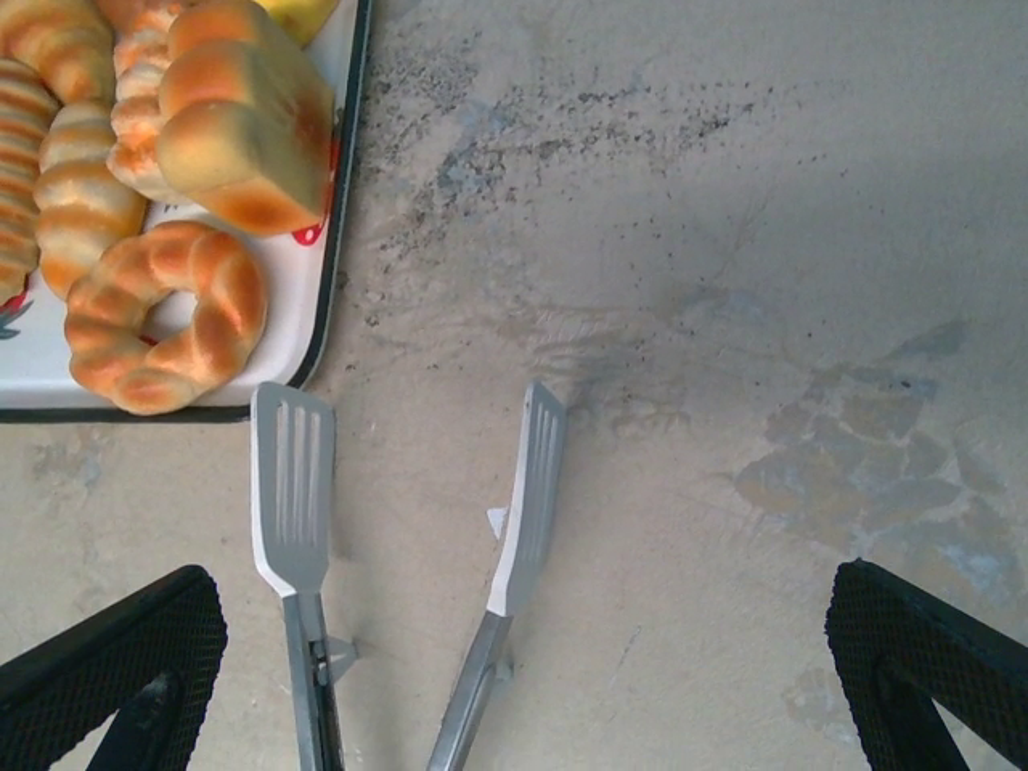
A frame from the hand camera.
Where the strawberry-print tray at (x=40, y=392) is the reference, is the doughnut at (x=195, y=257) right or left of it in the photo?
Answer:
right
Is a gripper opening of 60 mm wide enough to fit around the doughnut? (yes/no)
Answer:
No
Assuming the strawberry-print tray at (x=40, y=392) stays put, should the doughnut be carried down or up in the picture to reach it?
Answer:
down
